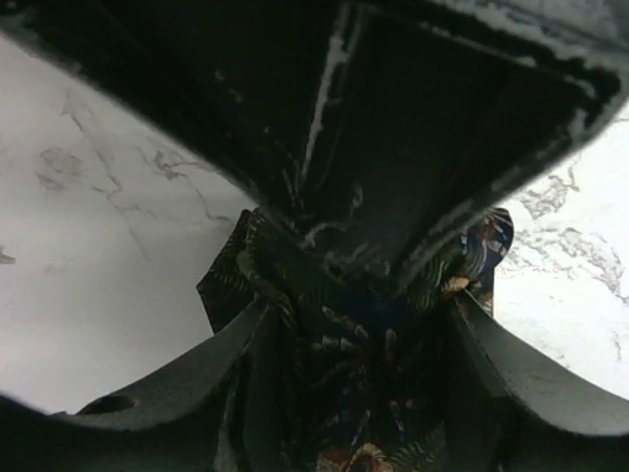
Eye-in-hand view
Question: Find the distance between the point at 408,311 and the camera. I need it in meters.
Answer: 0.120 m

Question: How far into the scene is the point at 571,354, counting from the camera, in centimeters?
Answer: 18.4 cm

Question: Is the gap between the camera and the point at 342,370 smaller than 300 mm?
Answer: yep

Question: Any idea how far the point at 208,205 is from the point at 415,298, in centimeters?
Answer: 7.6 cm

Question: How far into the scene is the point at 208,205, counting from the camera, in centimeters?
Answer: 17.3 cm

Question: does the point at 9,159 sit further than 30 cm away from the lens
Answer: nope

